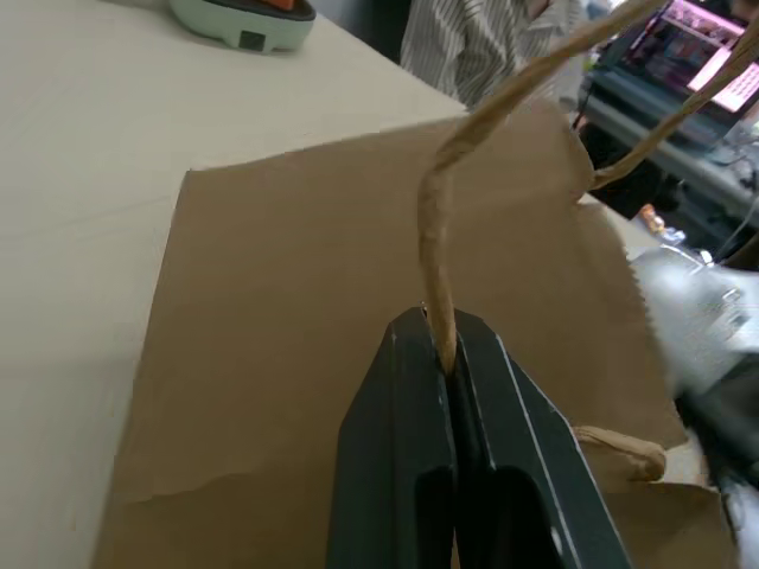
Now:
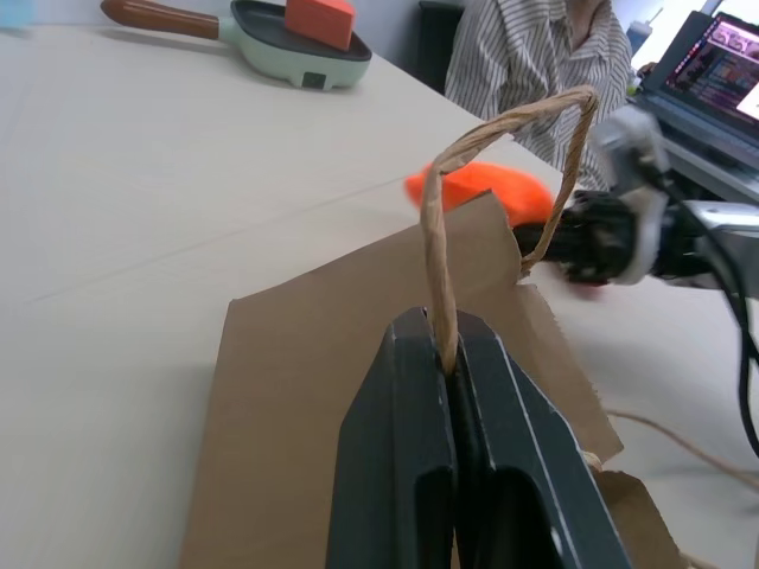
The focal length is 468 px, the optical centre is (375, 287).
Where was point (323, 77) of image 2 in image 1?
[262, 38]
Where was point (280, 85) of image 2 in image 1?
[213, 45]
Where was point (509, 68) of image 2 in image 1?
[466, 36]
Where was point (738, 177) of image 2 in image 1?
[689, 154]
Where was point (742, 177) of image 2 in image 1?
[693, 154]
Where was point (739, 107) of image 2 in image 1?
[691, 84]
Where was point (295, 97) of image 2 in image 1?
[231, 58]
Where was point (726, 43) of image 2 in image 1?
[679, 19]
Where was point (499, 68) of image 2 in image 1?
[456, 36]
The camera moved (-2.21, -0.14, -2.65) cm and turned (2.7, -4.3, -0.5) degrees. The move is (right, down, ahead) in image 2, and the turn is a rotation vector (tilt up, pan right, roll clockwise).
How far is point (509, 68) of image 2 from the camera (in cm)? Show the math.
Match in image 1: (466, 36)
Lens distortion: small
Without the rotation = (466, 36) rotated by (-2.7, 4.3, 0.5) degrees = (503, 61)
Disparity in y = 61 - 68 = -7 px, too small to triangulate
Depth ≈ 93.3 cm
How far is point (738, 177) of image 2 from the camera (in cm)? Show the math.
Match in image 1: (689, 154)
Lens distortion: too large to triangulate
Depth ≈ 106.8 cm
